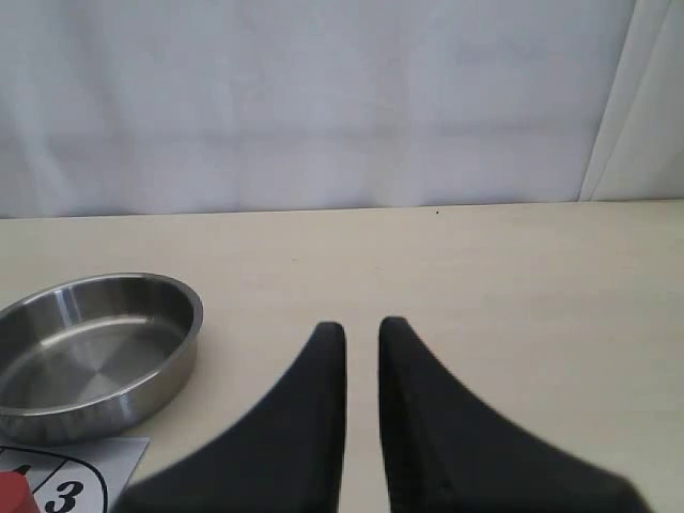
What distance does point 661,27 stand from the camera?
2.004 ft

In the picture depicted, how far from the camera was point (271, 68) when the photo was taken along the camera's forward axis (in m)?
0.629

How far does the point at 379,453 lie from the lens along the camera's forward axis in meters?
0.359

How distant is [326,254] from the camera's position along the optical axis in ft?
2.010

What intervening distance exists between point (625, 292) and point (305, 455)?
0.550 m

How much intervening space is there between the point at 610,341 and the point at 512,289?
105 millimetres

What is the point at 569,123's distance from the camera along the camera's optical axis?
676mm

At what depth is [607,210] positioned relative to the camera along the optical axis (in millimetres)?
712

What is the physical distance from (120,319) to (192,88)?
0.975 feet

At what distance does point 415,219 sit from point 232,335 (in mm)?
312

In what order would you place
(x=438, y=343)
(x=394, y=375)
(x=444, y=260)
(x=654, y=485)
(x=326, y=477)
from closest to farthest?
1. (x=326, y=477)
2. (x=394, y=375)
3. (x=654, y=485)
4. (x=438, y=343)
5. (x=444, y=260)

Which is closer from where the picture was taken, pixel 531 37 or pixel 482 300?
pixel 482 300

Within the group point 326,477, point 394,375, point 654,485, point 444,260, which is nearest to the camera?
point 326,477

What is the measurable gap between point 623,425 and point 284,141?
0.482m

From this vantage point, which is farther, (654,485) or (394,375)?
(654,485)

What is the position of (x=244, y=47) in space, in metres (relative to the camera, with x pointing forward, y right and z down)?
(0.615, -0.113, -0.219)

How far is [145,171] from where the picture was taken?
69.9 cm

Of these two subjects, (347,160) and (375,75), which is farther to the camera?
(347,160)

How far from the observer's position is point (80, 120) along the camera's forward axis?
0.659 meters

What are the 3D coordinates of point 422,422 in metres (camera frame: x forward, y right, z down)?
(0.073, 0.011, 0.026)

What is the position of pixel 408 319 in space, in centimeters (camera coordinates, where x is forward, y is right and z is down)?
(49.7, 6.4, 7.9)

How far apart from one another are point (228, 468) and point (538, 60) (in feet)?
2.185

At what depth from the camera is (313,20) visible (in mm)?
601
